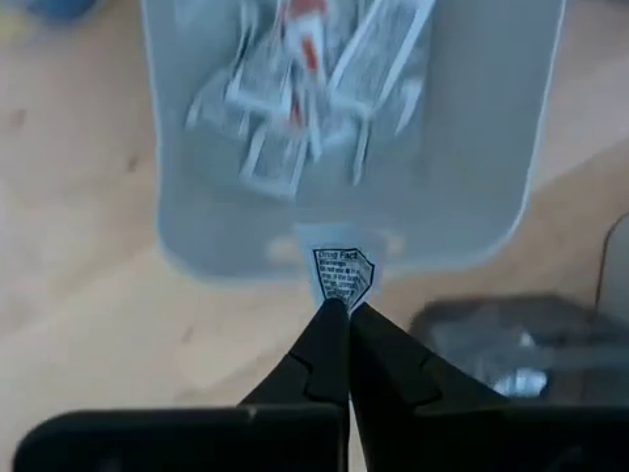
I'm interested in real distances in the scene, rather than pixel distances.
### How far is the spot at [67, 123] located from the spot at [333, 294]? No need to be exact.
It's about 156 mm.

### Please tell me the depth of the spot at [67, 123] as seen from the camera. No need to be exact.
The camera is 189 mm from the spot at [67, 123].

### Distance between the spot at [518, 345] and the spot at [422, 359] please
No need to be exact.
Roughly 240 mm in a straight line.

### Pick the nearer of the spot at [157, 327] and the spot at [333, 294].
It looks like the spot at [333, 294] is nearer.

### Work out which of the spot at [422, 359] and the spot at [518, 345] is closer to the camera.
The spot at [422, 359].

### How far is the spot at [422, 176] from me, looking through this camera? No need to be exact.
216 mm from the camera.

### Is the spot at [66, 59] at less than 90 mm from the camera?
No

